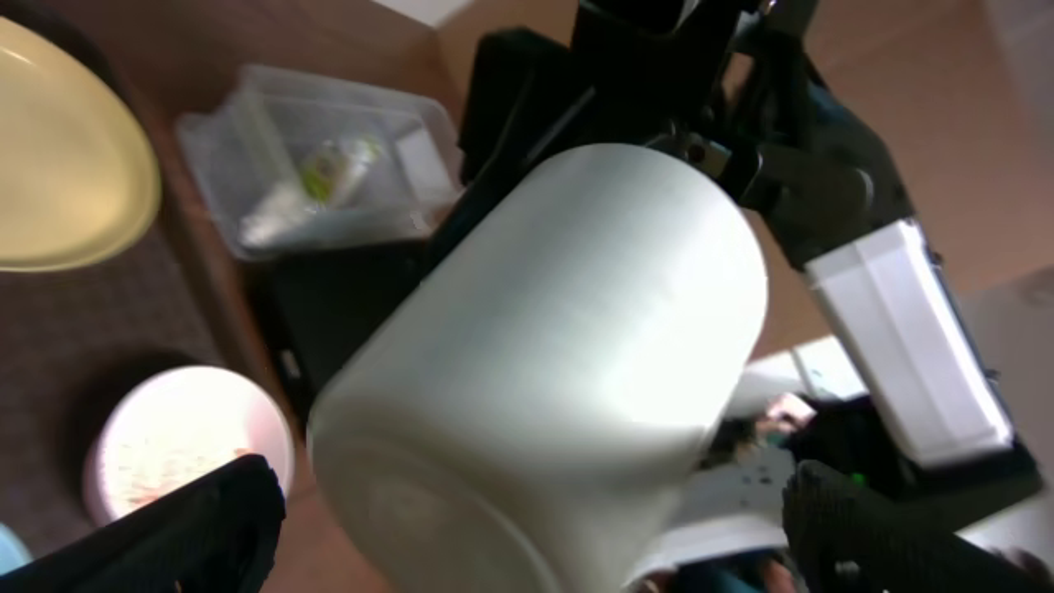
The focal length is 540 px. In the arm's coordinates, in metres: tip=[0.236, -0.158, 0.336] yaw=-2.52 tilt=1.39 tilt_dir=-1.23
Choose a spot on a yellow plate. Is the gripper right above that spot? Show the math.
Yellow plate: at (78, 165)
Spot straight below the gripper: (526, 486)
Offset right in the image ≈ -0.085 m
Offset up in the image ≈ 0.283 m
Image right, in the arm's axes = (cos(yaw), sin(yaw)) = (cos(-2.52), sin(-2.52)) = (-0.813, -0.582)
Image up, in the arm's axes = (-sin(yaw), cos(yaw)) = (0.582, -0.813)
Move = offset right × image right + offset up × image up = -0.085 × (-0.813, -0.582) + 0.283 × (0.582, -0.813) = (0.234, -0.181) m
New position = tip + move = (0.236, -0.158) + (0.234, -0.181) = (0.470, -0.339) m
Length of the move = √(0.234² + (-0.181)²) = 0.296 m
Lined up (within 0.02 m)? 0.296 ≥ 0.02, so no
